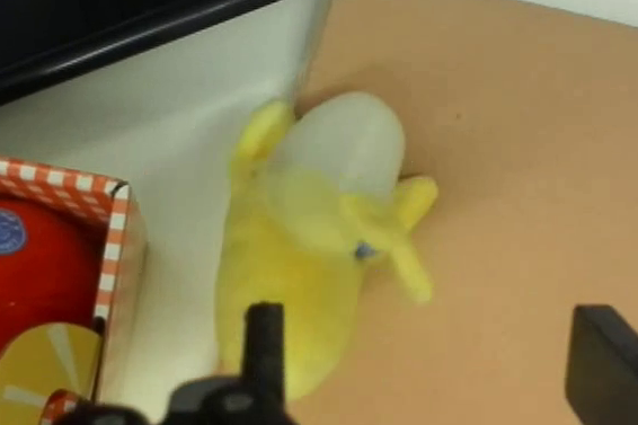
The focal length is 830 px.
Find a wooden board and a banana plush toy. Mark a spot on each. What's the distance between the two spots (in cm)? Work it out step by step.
Wooden board: at (569, 111), depth ≈ 34.3 cm
Banana plush toy: at (325, 212), depth ≈ 31.1 cm
Offset across the image ≈ 11.2 cm
Depth offset = 34.3 - 31.1 = 3.2 cm
Distance = sqrt(offset across the image^2 + depth offset^2) = sqrt(11.2^2 + 3.2^2) = 11.6 cm
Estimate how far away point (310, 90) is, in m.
0.361
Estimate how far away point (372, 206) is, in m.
0.318
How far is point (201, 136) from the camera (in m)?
0.380
